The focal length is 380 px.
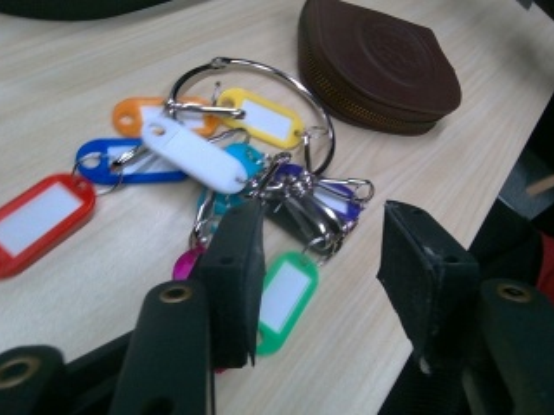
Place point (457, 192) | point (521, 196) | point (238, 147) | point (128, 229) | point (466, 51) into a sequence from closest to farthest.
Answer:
point (128, 229), point (238, 147), point (457, 192), point (466, 51), point (521, 196)

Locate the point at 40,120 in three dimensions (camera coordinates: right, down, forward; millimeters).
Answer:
(-99, -37, 159)

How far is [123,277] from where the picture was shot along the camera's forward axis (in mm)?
145

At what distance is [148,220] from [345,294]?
0.095 meters

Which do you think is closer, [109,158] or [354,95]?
[109,158]

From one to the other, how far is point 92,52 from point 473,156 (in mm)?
243

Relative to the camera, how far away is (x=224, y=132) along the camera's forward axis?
0.189 m

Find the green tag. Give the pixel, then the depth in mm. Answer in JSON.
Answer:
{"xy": [284, 300], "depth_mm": 162}

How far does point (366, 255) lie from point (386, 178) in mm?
54

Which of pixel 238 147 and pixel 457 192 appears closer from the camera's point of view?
pixel 238 147

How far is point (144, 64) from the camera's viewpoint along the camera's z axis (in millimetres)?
190

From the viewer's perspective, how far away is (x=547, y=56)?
381 mm

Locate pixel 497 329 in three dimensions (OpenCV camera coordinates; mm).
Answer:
(36, 20, 60)

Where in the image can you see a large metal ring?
(267,70)

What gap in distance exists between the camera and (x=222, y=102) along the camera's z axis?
0.642 feet

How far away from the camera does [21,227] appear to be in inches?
5.49

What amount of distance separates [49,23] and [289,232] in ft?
0.496

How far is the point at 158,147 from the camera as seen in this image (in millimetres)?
153

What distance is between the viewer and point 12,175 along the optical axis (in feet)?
0.478
